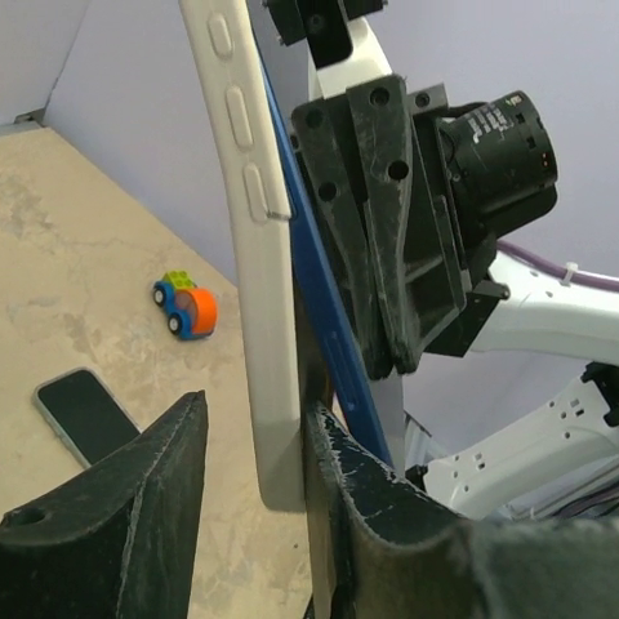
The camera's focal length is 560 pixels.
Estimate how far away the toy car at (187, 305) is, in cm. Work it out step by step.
True size: about 10.3 cm
Endpoints: (169, 271), (204, 337)
Size in the image = sqrt((204 - 169)^2 + (337 - 271)^2) = 75 px
Depth = focal length * true size / size in the image = 560 * 10.3 / 75 = 76.9 cm
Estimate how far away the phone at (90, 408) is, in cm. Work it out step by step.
True size: about 7.1 cm
Endpoints: (57, 434), (110, 394)
Size in the image = sqrt((110 - 57)^2 + (434 - 394)^2) = 66 px
Depth = focal length * true size / size in the image = 560 * 7.1 / 66 = 60.2 cm
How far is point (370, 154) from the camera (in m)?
0.210
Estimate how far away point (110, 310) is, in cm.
69.8
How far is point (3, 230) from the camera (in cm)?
68.4
